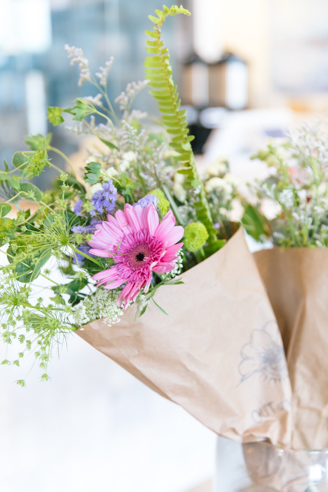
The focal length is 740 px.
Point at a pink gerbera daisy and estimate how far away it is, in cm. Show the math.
Position in the image: (135, 249)
Edges: (106, 288), (169, 210)
Size in pixels = sqrt((169 - 106)^2 + (288 - 210)^2) = 100 px
Real size ≈ 9.5 cm
Distance from the camera = focal length * real size / size in pixels = 740 * 9.5 / 100 = 70.3 cm
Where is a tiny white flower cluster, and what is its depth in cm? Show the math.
Position in the image: (99, 308)
Edges: (73, 315), (116, 302)
Size in pixels = sqrt((116 - 73)^2 + (315 - 302)^2) = 45 px
Real size ≈ 4.4 cm
Distance from the camera = focal length * real size / size in pixels = 740 * 4.4 / 45 = 72.4 cm
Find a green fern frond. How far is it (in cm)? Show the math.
Position in the image: (175, 115)
Edges: (149, 15), (210, 253)
Size in pixels = sqrt((210 - 149)^2 + (253 - 15)^2) = 246 px
Real size ≈ 26.0 cm
Distance from the camera = focal length * real size / size in pixels = 740 * 26.0 / 246 = 78.2 cm
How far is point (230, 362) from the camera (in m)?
0.83
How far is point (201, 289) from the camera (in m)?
0.78
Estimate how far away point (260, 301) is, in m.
0.84
